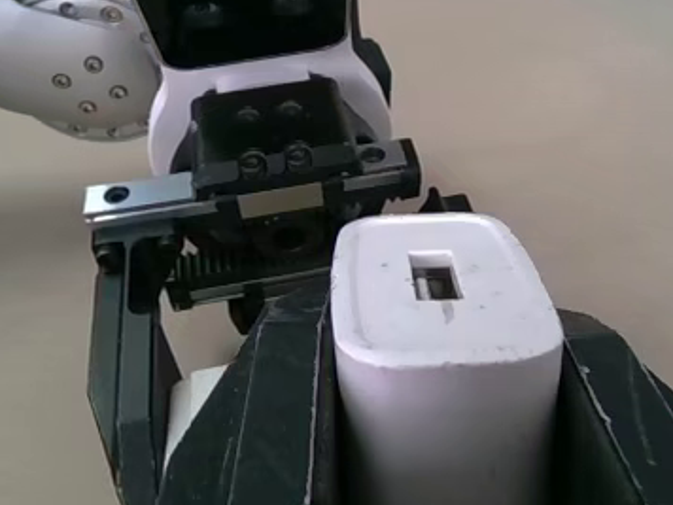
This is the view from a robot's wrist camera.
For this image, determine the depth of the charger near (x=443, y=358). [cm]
6.8 cm
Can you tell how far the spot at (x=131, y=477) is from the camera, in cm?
12.7 cm
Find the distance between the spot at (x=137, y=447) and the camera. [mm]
129 mm
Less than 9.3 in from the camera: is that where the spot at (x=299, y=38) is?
yes
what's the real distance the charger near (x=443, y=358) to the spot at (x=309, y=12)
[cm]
10.4 cm
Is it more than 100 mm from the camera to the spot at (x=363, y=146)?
yes
